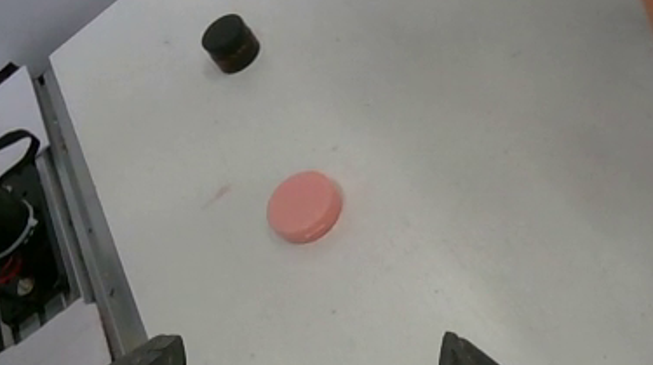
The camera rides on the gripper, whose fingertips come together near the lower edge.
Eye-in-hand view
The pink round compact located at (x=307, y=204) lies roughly 0.358 m from the fingertips.
